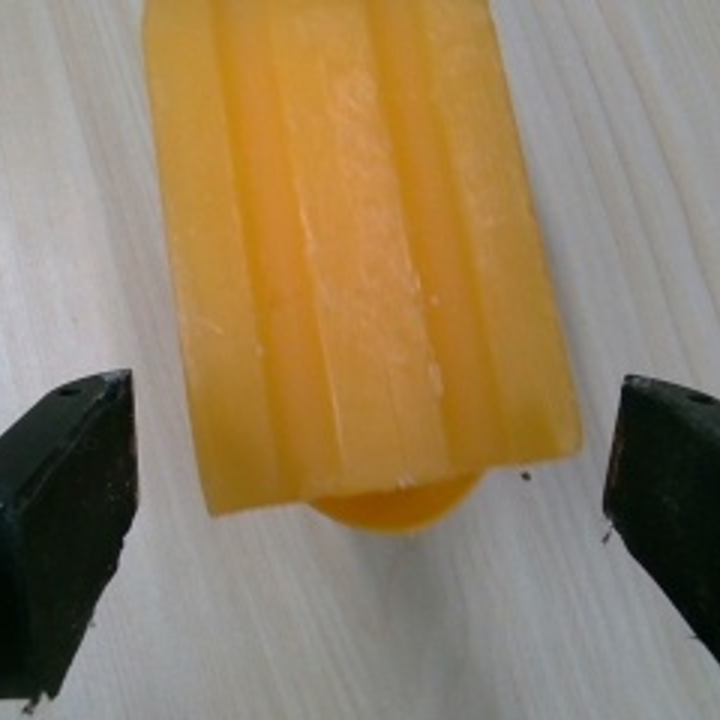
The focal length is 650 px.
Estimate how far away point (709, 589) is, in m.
0.077
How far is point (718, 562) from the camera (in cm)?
7.5
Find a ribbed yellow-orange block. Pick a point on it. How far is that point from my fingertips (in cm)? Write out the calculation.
Where the fingertips would meet: at (359, 397), depth ≈ 11.2 cm
Ribbed yellow-orange block: at (373, 346), depth ≈ 11.9 cm
Forward = object depth − fingertip depth = 11.9 − 11.2 = 0.7 cm
Right of the fingertips ≈ 0.3 cm
Down from the fingertips ≈ -0.9 cm
Straight-line distance = √(forward² + right² + down²) = √(0.7² + 0.3² + (-0.9)²) = 1.2 cm
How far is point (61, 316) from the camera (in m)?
0.206
